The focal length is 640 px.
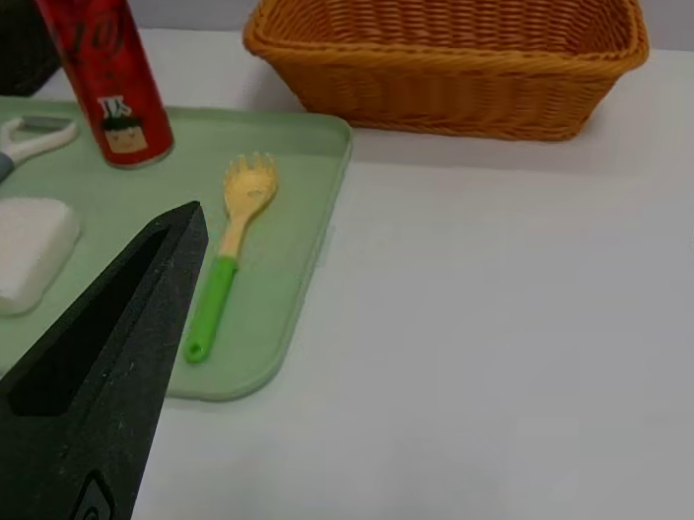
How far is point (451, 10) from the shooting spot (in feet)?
1.894

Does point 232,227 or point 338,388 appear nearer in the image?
point 338,388

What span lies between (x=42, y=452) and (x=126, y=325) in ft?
0.071

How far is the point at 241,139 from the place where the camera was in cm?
52.8

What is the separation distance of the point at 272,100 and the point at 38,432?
1.719 ft

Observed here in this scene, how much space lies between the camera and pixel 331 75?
47.2 centimetres

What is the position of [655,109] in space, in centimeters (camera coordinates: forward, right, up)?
(51.7, 25.9, 12.7)

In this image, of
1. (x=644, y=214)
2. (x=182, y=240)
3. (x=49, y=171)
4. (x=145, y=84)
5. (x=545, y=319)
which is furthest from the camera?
(x=49, y=171)

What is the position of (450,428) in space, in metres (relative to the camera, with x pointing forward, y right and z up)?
(0.333, 0.054, -0.088)

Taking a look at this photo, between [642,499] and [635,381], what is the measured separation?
6.8 centimetres

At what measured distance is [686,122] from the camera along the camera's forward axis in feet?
1.642

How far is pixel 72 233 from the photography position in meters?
0.447

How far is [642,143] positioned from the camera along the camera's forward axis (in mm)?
486

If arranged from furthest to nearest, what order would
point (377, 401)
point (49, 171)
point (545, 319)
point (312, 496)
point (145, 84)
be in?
point (49, 171) > point (145, 84) > point (545, 319) > point (377, 401) > point (312, 496)

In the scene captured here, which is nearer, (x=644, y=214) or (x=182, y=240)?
(x=182, y=240)

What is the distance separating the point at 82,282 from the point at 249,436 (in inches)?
6.61

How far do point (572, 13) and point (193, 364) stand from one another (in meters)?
0.436

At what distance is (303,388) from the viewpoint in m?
0.360

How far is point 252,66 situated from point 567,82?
1.025ft

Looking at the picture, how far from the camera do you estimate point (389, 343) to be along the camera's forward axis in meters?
0.376

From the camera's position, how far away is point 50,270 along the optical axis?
42.6 centimetres

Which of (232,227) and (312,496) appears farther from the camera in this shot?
(232,227)

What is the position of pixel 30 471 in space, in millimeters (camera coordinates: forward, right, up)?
(69, -33, -22)
